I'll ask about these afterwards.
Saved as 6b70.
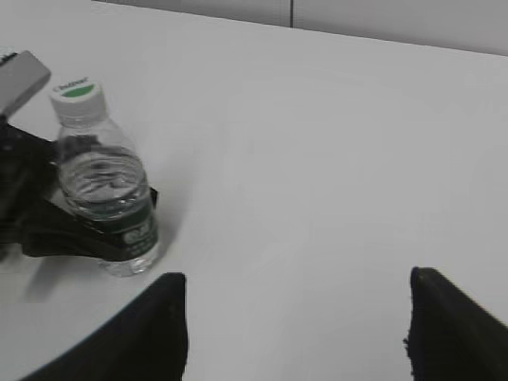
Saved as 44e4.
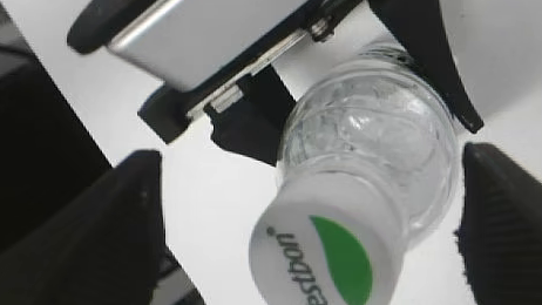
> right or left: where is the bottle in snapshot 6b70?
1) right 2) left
2) left
